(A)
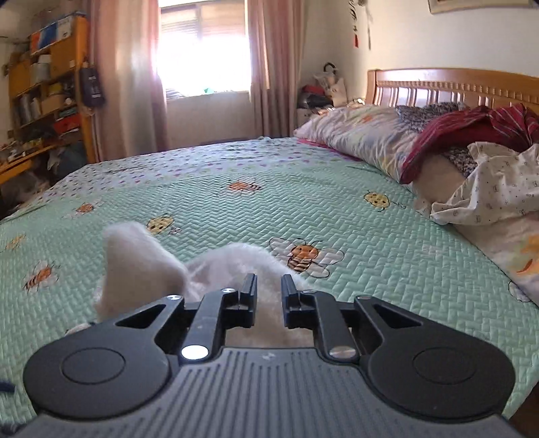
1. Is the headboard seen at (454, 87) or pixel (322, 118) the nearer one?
headboard seen at (454, 87)
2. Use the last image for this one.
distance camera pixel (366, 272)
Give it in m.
0.37
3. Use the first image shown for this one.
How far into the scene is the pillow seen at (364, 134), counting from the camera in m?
0.89
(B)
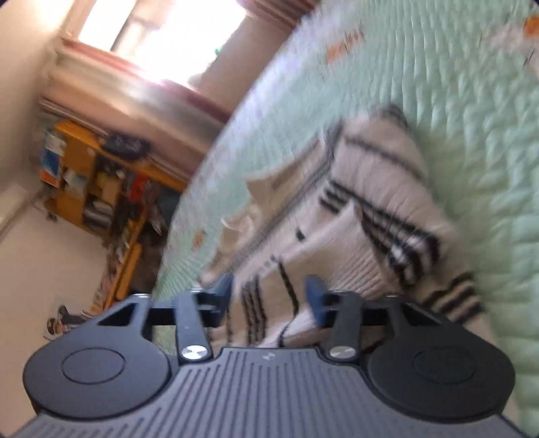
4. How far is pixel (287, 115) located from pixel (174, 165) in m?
1.99
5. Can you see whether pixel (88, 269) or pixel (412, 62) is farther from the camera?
pixel (88, 269)
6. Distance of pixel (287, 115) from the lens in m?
0.40
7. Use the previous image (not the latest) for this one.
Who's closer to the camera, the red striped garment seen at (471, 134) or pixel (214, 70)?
red striped garment seen at (471, 134)
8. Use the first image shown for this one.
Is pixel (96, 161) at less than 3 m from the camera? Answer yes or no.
Yes
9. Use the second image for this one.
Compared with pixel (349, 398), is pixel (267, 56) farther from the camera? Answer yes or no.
Yes
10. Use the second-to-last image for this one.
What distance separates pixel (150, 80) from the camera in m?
1.89
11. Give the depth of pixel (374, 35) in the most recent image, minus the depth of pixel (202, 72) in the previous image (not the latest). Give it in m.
-1.92
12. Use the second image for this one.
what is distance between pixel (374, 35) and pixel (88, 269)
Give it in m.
2.58
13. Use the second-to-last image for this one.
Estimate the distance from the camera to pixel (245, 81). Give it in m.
2.27
